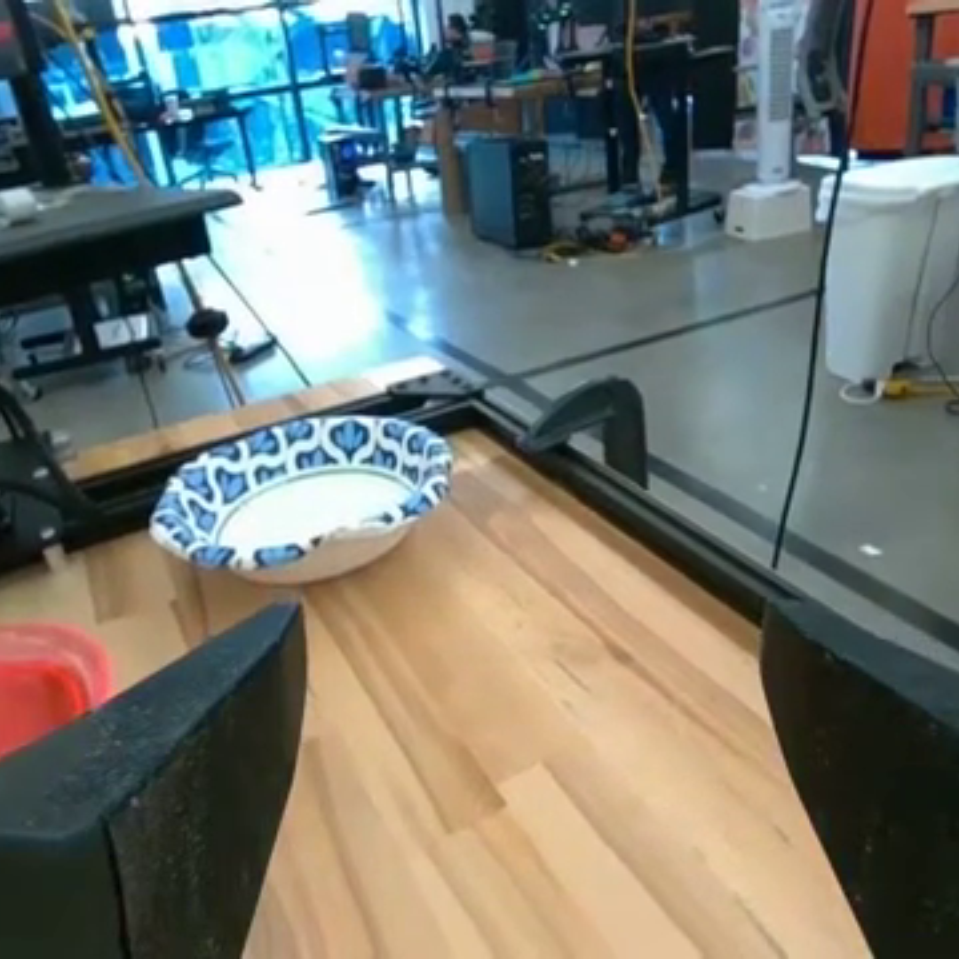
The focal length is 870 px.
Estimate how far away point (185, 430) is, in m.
0.712
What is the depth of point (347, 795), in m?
0.356
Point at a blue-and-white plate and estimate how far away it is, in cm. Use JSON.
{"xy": [289, 507], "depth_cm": 56.7}
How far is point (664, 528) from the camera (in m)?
0.482
